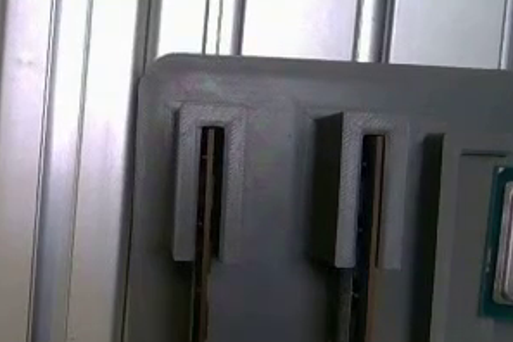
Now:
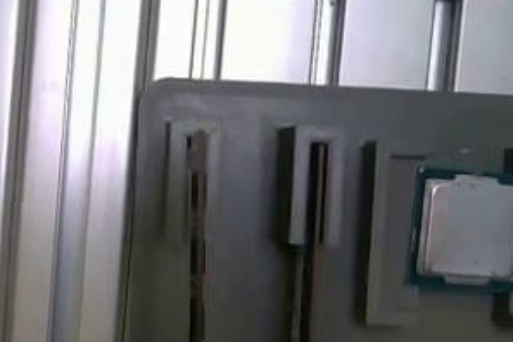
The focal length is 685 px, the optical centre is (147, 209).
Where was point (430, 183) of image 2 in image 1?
[512, 187]
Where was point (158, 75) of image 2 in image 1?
[162, 49]
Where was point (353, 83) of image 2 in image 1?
[410, 61]
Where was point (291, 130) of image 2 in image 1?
[334, 119]
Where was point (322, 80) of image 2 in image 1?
[366, 56]
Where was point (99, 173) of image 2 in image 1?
[88, 174]
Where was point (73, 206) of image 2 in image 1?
[56, 214]
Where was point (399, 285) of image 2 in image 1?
[471, 317]
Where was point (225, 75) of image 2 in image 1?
[247, 50]
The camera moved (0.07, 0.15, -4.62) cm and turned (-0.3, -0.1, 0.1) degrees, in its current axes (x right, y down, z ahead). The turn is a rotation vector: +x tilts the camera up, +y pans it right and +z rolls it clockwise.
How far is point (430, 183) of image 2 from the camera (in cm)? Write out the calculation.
Match in image 1: (512, 187)
Lens distortion: small
Without the rotation = (512, 187) rotated by (0.3, 0.1, -0.1) degrees = (514, 183)
Disparity in x = 514 − 430 = 84 px
Pixels from centre = 514 − 147 = 367 px
Depth = (focal length × move right − pixels from centre × move ahead) ÷ disparity = (685 × 0.07 − 367 × (-4.62)) ÷ 84 = (47.95 − (-1695.54)) ÷ 84 = 1743.49 ÷ 84 = 20.8 cm
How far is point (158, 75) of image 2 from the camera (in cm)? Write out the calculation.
Match in image 1: (162, 49)
Lens distortion: small
Without the rotation = (162, 49) rotated by (0.3, 0.1, -0.1) degrees = (163, 45)
Disparity in y = 45 − 75 = -30 px
Pixels from centre = 45 − 209 = -164 px
Depth = (focal length × move down − pixels from centre × move ahead) ÷ disparity = (685 × 0.15 − (-164) × (-4.62)) ÷ (-30) = (102.75 − 757.68) ÷ (-30) = -654.93 ÷ (-30) = 21.8 cm
